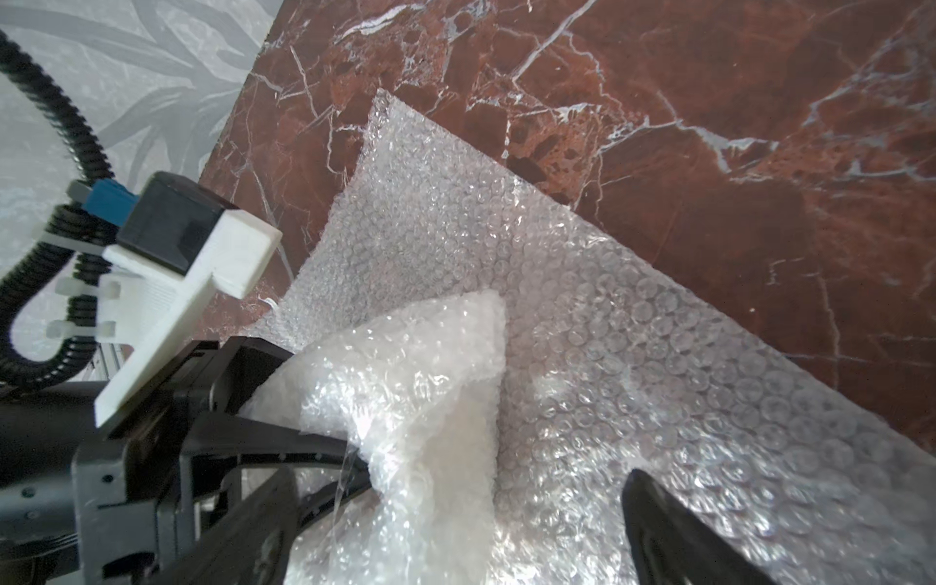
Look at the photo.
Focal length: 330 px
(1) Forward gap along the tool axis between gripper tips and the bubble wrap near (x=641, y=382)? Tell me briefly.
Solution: Something like 6.8 cm.
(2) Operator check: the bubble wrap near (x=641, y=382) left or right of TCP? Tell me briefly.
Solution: Right for the bubble wrap near (x=641, y=382).
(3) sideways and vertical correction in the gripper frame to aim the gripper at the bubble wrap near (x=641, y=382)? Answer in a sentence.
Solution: Go 9.2 cm right and 2.3 cm down.
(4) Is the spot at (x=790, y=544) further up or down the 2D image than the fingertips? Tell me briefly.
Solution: In the 2D image, the spot at (x=790, y=544) appears further down.
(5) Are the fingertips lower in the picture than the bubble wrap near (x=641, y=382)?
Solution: Yes.
